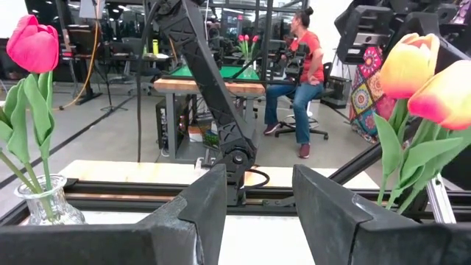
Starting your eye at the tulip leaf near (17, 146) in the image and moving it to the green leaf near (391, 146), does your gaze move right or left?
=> right
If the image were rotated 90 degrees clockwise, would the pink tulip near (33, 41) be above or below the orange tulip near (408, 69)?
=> above
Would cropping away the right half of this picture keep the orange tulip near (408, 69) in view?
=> no
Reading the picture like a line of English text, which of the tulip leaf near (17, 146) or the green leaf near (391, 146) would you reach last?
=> the green leaf
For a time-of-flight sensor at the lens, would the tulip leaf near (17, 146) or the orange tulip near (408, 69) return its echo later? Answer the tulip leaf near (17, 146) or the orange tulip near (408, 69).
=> the tulip leaf
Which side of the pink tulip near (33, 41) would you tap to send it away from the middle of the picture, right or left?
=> right
